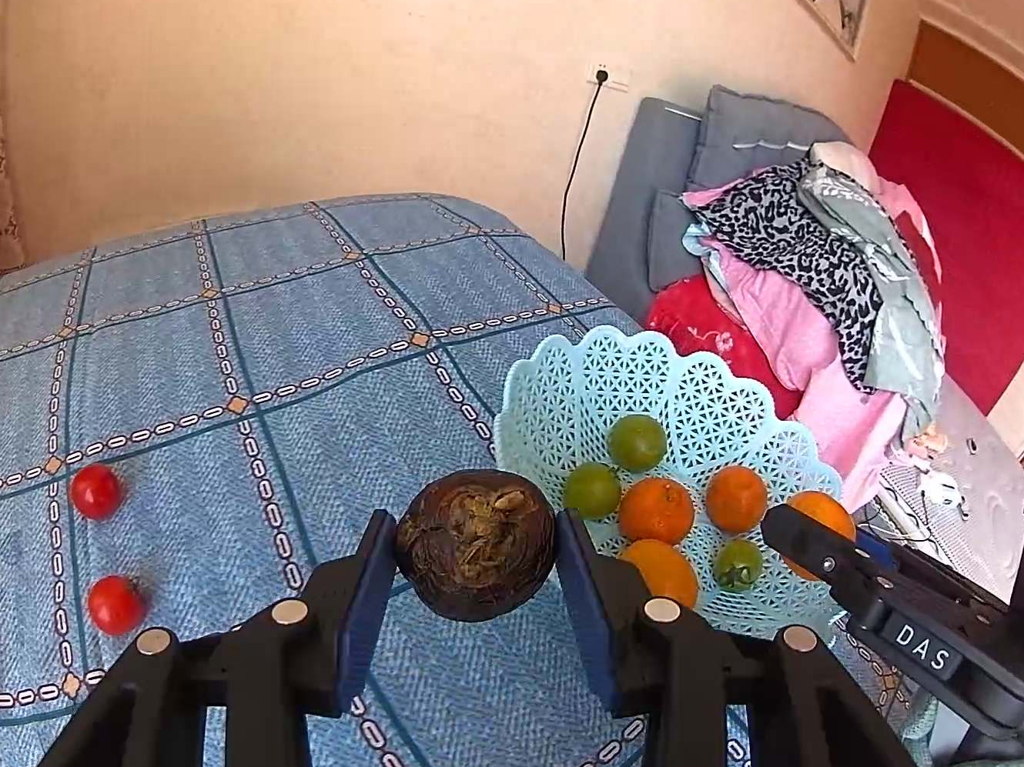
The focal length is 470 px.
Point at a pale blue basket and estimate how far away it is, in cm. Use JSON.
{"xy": [557, 385], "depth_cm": 26.3}
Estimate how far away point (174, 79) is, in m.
0.65
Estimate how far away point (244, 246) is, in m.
0.38
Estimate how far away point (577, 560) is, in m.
0.10
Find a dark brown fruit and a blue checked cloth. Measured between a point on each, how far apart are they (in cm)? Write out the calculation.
Dark brown fruit: pixel (476, 544), depth ≈ 10.5 cm
Blue checked cloth: pixel (211, 355), depth ≈ 27.3 cm
Difference across the image ≈ 18.3 cm
Depth difference = 27.3 - 10.5 = 16.8 cm
Straight-line distance = √(difference across the image² + depth difference²) = √(18.3² + 16.8²) = 24.8 cm
